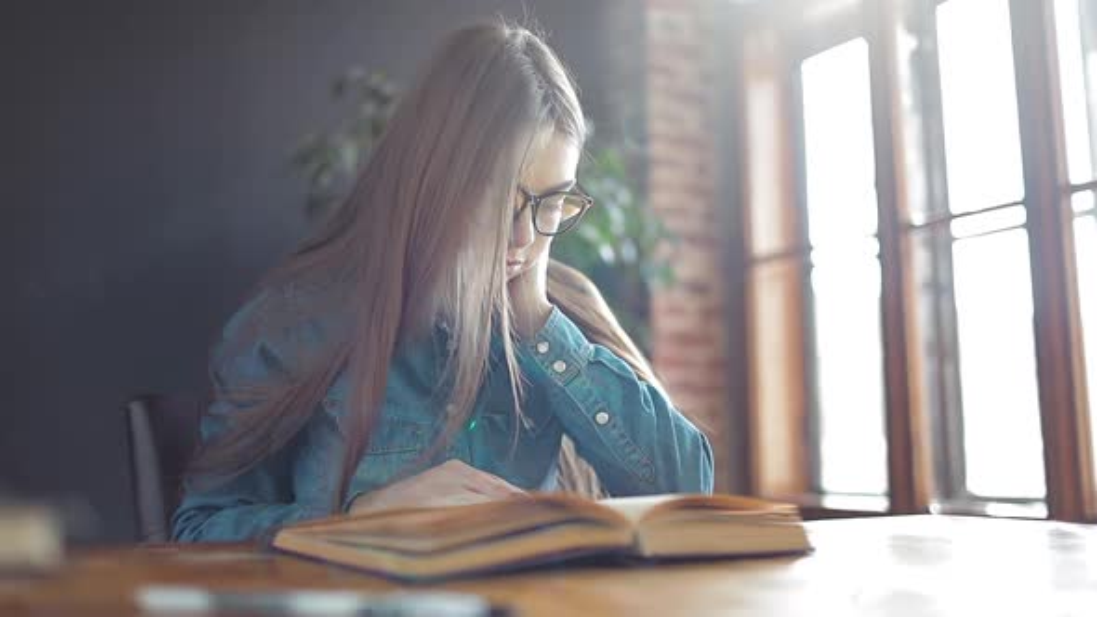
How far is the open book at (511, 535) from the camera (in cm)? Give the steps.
Edges: (274, 549), (799, 511)
Actual span ≈ 37.7 cm
Span in the image = √((799 - 274)² + (549 - 511)²) = 526 px
Focal length ≈ 1040 px
Distance = focal length · actual span / span in the image = 1040 · 37.7 / 526 = 74.5 cm
